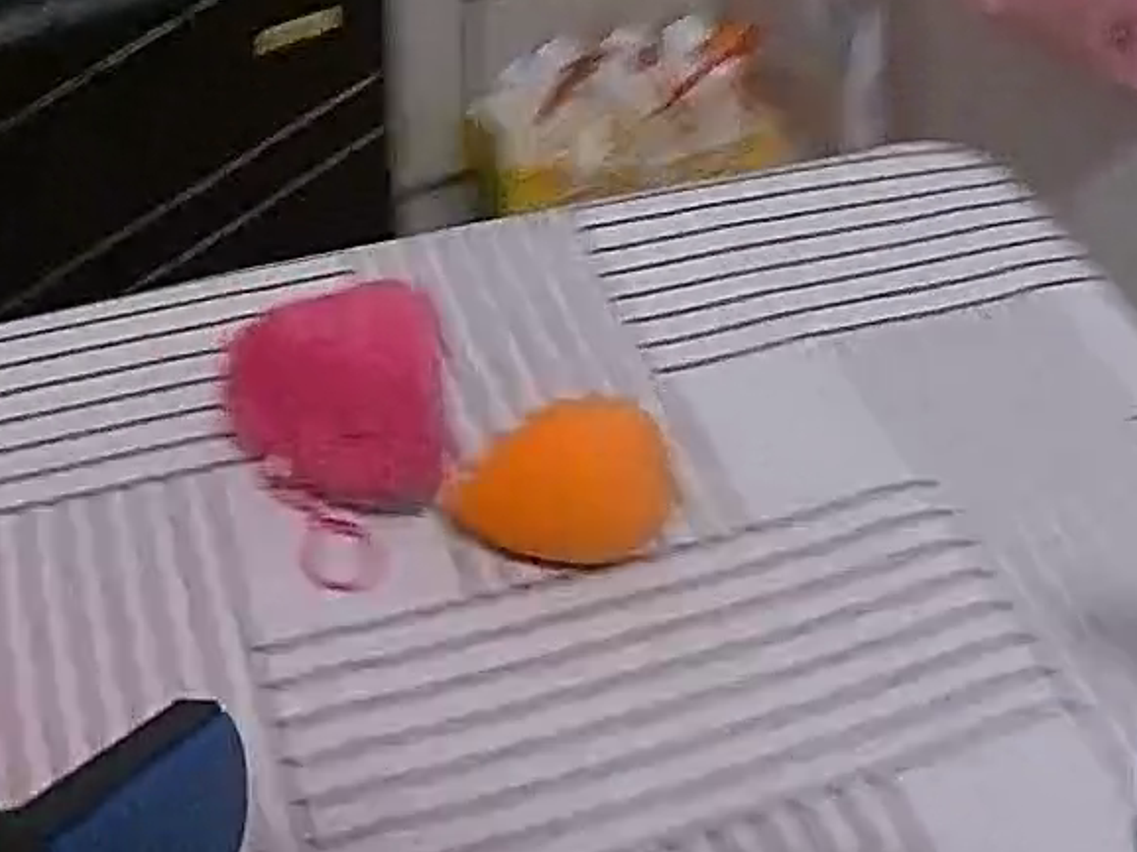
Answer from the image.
[request] Poking the pink pompom @ x=339, y=384 so it drifts toward the orange plush ball @ x=565, y=483: right or left side, as the camera sees it?
[reply] left
[request] Which direction, right or left, would the pink pompom @ x=339, y=384 need to go to end up on the other side of the orange plush ball @ x=565, y=483 as seen by the camera?
[reply] right
